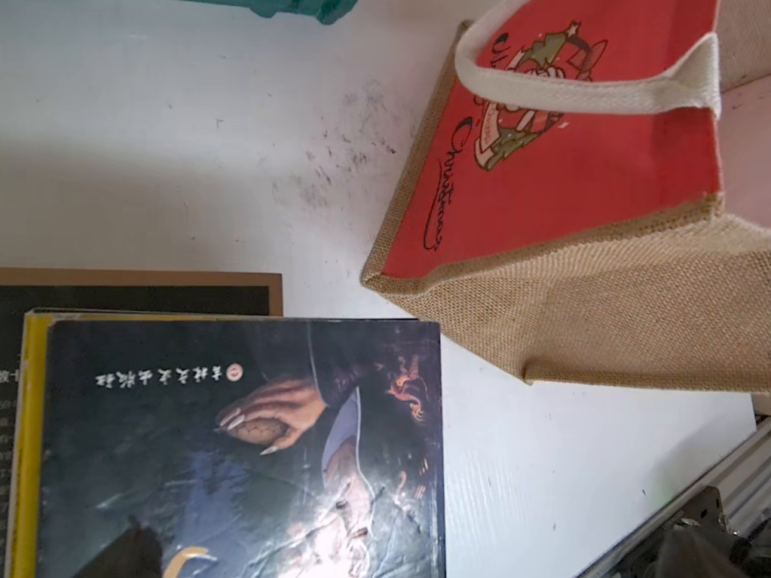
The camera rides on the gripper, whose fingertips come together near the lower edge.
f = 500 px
Q1. quick check: the canvas bag seen at column 631, row 221 left or right of the tool tip
A) left
B) right
A1. B)

Q2. vertical offset, wrist-cam image, gripper line to the canvas bag seen at column 631, row 221
A2. Up: 0.008 m.

Q3. How much more must the gripper move forward for its fingers to be level with the canvas bag seen at column 631, row 221?
A) 0.618 m
B) 0.141 m
C) 0.296 m
D) 0.068 m
A3. B)

